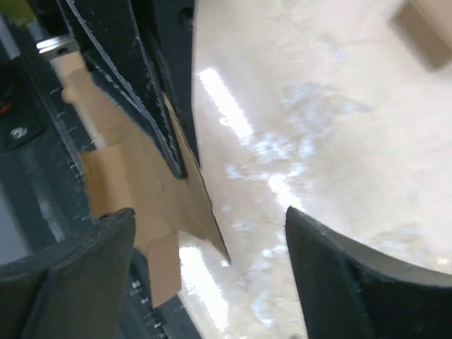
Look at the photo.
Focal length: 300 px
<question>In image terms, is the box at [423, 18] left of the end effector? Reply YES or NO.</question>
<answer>NO.</answer>
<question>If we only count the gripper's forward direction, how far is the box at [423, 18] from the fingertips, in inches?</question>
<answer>Something like 11.2 inches.</answer>
